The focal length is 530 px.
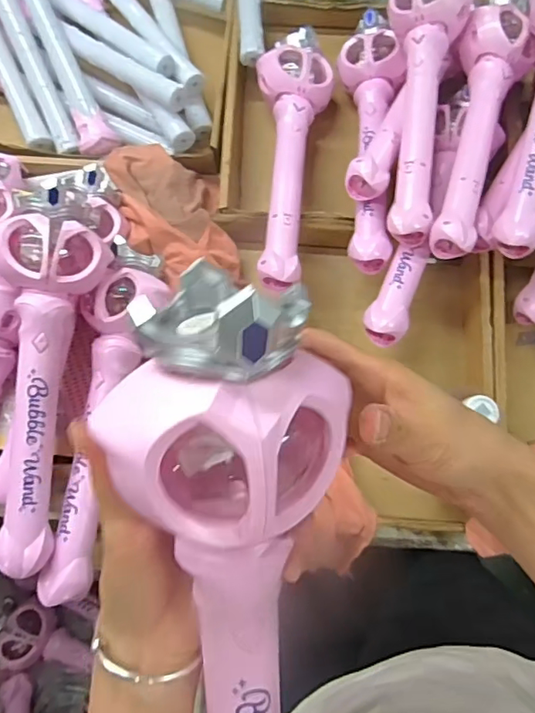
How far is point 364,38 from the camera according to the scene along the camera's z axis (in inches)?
26.26

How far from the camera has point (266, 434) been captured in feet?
0.63

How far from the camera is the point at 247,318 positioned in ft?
0.59

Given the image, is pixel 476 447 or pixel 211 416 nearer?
pixel 211 416

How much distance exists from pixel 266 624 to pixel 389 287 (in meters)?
0.41

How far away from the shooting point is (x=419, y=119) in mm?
591

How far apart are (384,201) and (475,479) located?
1.399 ft

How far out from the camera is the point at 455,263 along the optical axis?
0.66m

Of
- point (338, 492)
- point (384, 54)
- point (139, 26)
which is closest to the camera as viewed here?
point (338, 492)

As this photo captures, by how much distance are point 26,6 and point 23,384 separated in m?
0.51

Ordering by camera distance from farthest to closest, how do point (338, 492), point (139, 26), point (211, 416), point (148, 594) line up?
point (139, 26) → point (338, 492) → point (148, 594) → point (211, 416)

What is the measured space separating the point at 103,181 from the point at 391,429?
0.53 meters

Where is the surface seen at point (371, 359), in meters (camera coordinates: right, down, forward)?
(0.054, 0.001, 0.271)

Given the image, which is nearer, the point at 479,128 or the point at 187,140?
the point at 479,128

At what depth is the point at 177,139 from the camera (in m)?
0.68

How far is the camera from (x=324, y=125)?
0.74 meters

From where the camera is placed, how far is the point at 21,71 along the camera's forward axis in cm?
70.4

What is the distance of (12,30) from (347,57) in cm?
43.8

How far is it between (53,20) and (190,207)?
30.9 centimetres

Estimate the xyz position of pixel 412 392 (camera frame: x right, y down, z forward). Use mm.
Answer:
(74, 18, 265)

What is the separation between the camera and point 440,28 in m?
0.60

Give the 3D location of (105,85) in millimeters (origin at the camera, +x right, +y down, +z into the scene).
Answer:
(-211, -360, 707)
